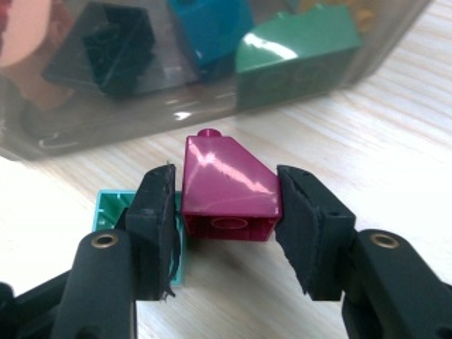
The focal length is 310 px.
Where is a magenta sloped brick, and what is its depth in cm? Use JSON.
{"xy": [226, 191], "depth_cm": 8.7}
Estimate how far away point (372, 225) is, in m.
0.121
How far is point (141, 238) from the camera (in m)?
0.070
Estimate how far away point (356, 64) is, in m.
0.130
